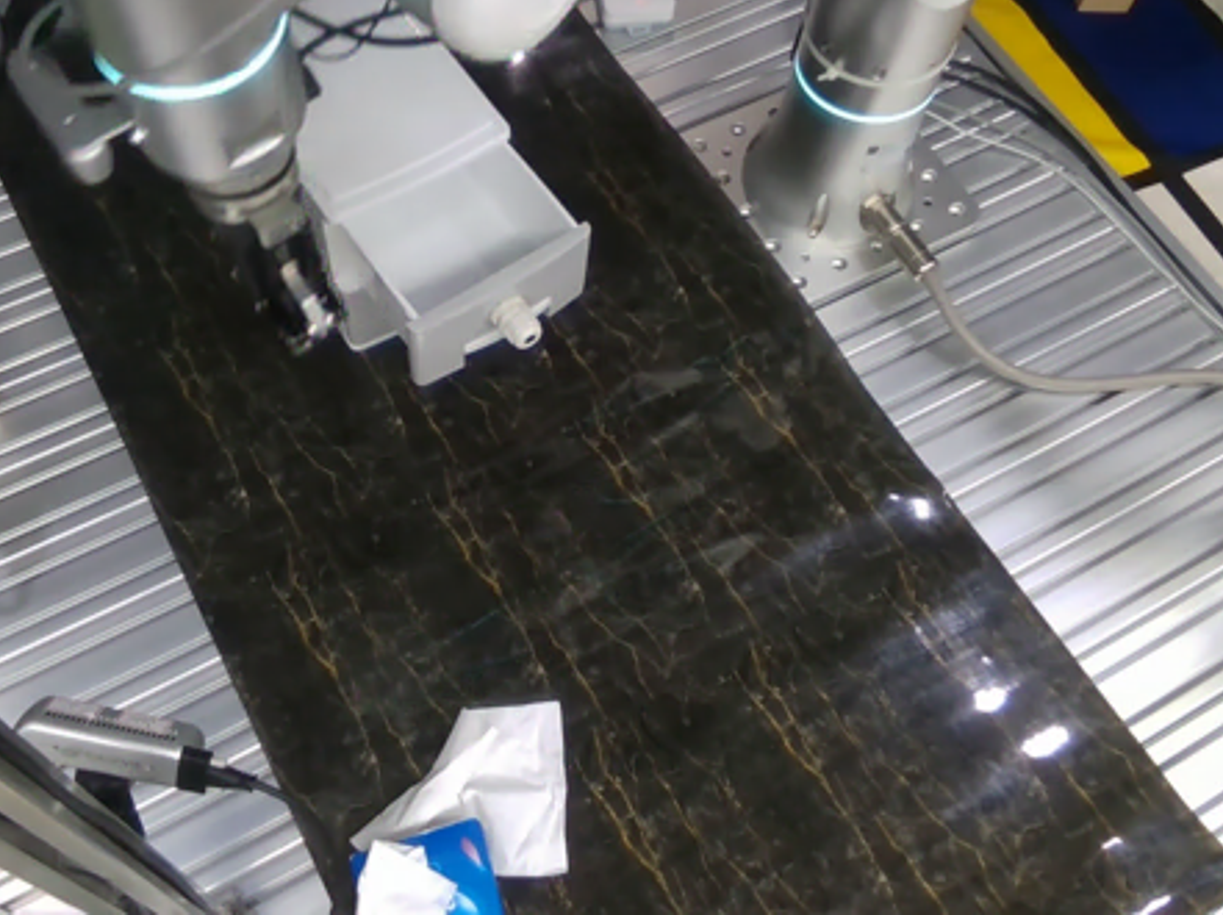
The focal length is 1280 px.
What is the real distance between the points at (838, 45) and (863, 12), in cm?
4.3
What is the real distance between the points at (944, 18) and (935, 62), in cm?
5.4
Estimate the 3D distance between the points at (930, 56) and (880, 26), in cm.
5.8
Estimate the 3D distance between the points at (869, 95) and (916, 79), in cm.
3.9
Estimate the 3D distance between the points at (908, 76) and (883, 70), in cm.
2.3
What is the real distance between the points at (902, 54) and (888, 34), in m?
0.02
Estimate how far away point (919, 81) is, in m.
1.04
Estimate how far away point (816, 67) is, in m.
1.07
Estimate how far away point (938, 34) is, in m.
1.00
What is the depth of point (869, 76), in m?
1.04
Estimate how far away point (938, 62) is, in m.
1.03
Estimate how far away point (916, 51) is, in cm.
100.7
